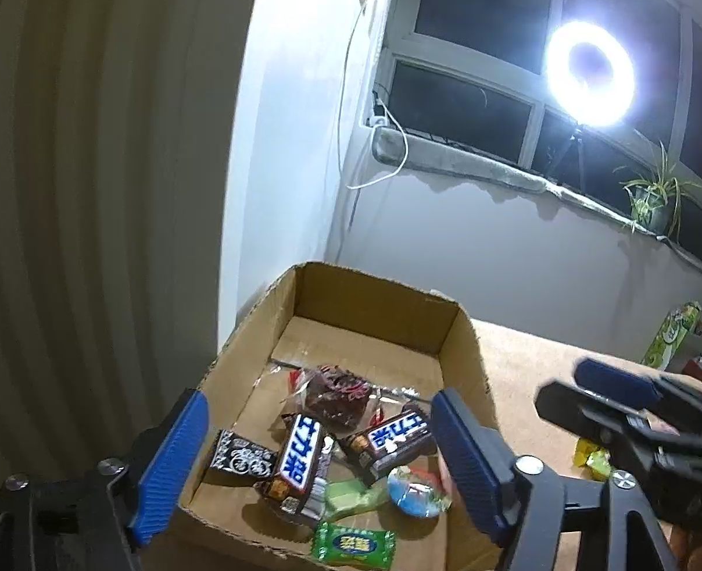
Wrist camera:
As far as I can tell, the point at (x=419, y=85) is 1347 mm from the camera.
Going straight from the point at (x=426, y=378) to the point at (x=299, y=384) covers 122 mm.
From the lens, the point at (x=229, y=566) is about 135 mm away.
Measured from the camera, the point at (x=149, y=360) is 203 mm away.
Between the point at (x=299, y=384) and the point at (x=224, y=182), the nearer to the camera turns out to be the point at (x=224, y=182).
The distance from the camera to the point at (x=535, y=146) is 1369 mm.
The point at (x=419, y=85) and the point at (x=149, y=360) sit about 1522 mm from each other.
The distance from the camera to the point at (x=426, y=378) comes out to 314 mm.
